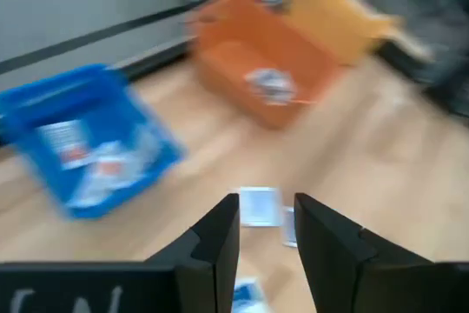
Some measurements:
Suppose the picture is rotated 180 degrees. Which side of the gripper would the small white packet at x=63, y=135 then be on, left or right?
Right.
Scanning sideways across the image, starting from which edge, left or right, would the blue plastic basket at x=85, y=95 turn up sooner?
Left.
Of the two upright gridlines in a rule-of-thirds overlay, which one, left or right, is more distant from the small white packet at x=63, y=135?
Right.
